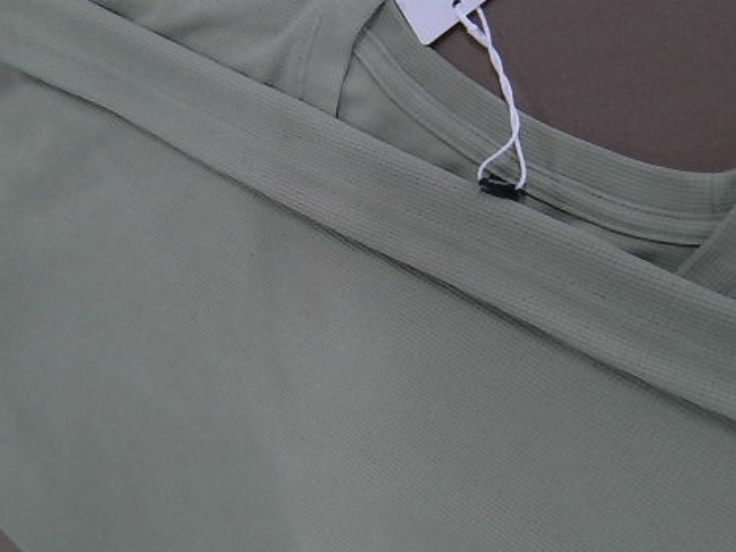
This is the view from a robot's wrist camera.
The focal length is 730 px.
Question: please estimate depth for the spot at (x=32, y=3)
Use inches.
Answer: around 15.1 inches

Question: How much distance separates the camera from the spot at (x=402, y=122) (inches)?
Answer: around 12.4 inches

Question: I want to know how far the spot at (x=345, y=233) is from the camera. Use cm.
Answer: around 32.3 centimetres

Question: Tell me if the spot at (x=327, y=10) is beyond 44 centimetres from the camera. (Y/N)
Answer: N

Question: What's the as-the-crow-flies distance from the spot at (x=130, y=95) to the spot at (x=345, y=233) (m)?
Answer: around 0.136 metres

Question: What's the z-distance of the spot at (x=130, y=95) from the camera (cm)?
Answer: around 36.4 centimetres

